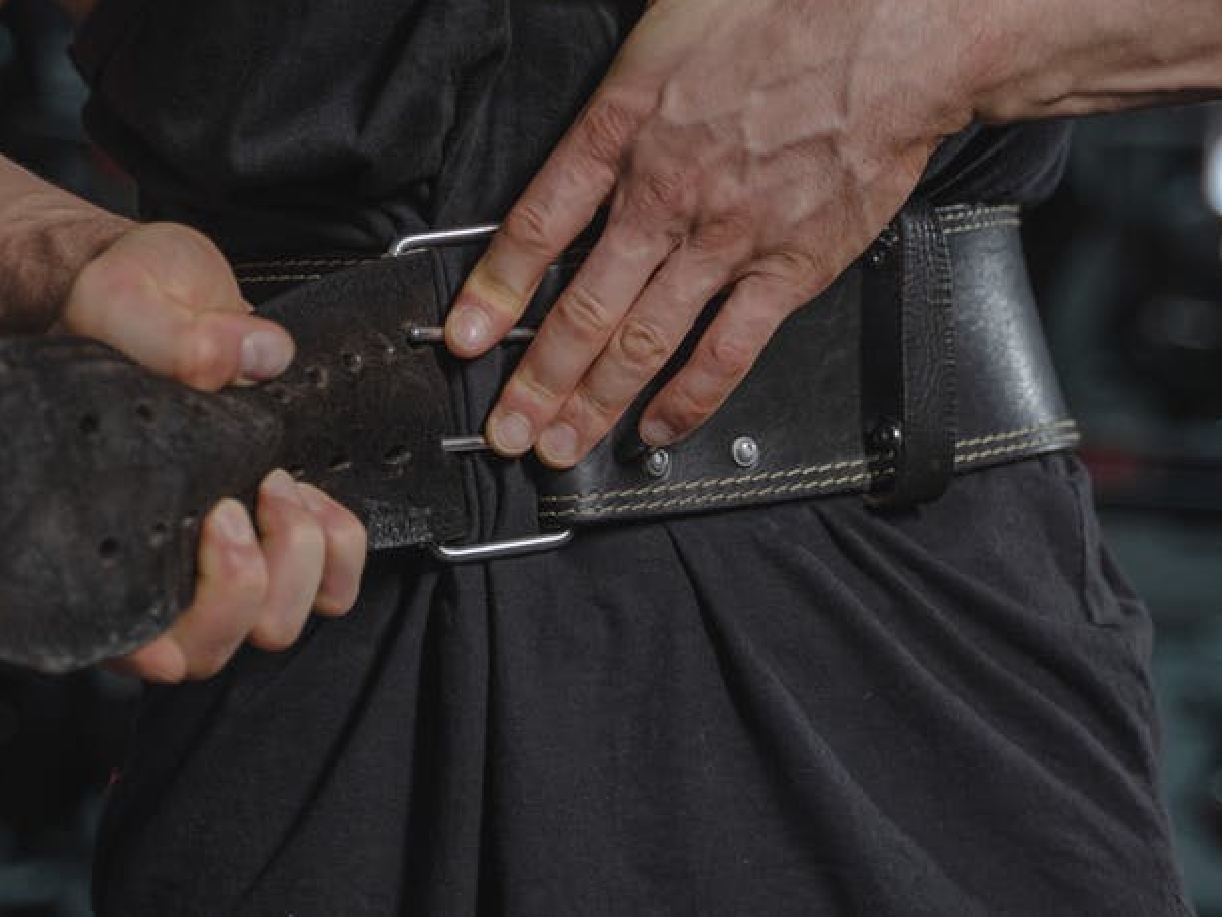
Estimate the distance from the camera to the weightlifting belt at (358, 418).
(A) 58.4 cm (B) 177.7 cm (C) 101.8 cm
(C)
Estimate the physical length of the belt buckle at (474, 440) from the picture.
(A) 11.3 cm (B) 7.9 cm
(A)
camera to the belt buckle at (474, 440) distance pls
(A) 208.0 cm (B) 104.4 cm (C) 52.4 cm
(B)
